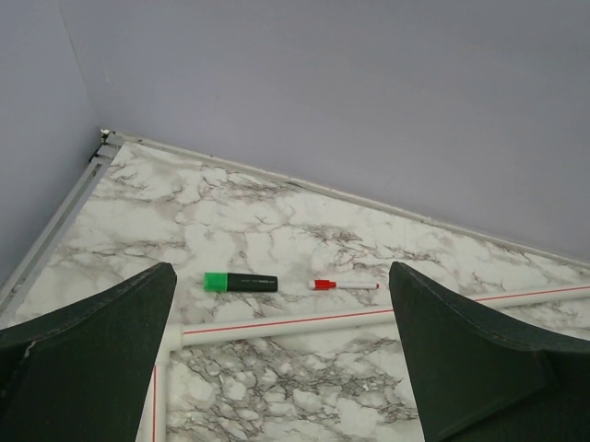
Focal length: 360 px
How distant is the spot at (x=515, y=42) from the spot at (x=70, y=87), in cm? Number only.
59.7

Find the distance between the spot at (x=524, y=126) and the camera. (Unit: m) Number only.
0.484

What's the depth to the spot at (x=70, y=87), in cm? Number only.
53.2

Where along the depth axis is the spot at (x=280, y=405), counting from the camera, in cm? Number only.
45.0

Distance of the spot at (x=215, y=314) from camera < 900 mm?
Yes.

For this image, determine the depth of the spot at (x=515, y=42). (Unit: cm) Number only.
39.8

